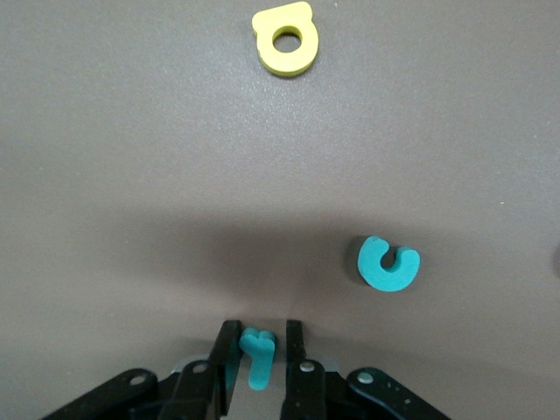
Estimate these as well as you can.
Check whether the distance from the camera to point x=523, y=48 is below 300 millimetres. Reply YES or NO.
YES.
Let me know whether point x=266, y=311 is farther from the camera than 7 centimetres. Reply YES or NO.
YES.
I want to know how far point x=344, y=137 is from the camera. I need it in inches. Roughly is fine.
About 6 inches.
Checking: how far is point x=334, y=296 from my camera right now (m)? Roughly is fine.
About 0.15 metres.
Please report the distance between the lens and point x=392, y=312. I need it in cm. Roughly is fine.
About 15 centimetres.
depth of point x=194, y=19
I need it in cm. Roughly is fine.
About 14 centimetres.
